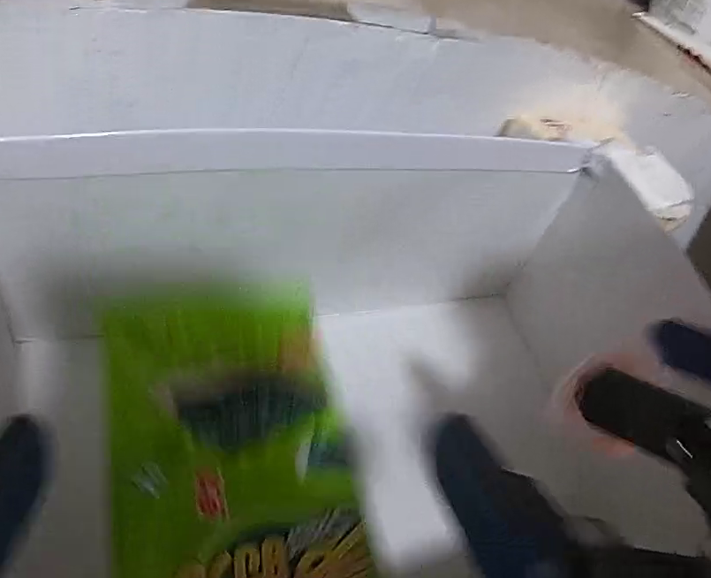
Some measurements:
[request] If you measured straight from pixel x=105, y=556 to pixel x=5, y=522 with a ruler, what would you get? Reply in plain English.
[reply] Between pixel x=105, y=556 and pixel x=5, y=522, the distance is 124 mm.
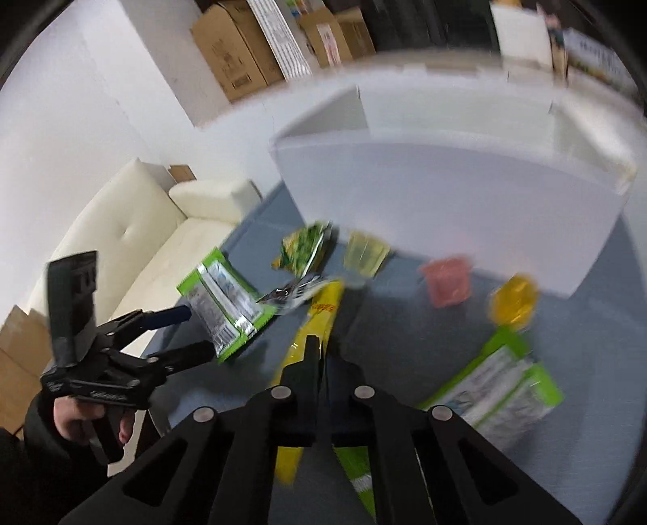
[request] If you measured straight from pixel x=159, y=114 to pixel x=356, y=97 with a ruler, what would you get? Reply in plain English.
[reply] Between pixel x=159, y=114 and pixel x=356, y=97, the distance is 899 mm.
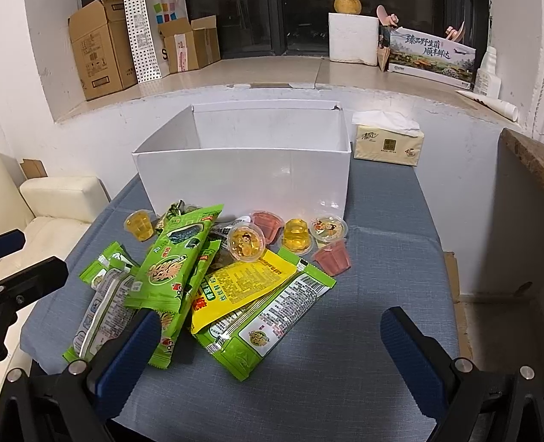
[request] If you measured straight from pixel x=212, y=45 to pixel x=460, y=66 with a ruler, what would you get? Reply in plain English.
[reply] Between pixel x=212, y=45 and pixel x=460, y=66, the distance is 891 mm.
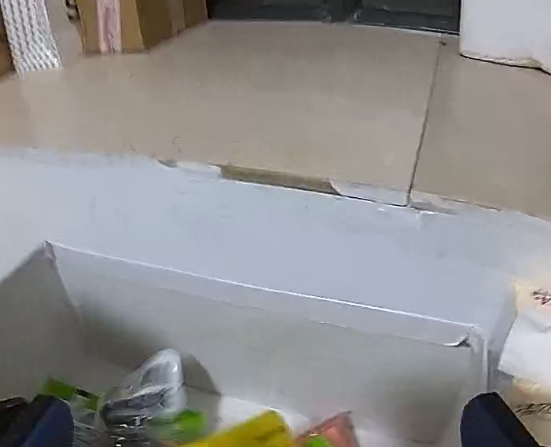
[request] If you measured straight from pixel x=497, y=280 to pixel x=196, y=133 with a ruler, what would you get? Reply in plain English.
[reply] Between pixel x=497, y=280 and pixel x=196, y=133, the distance is 272 mm.
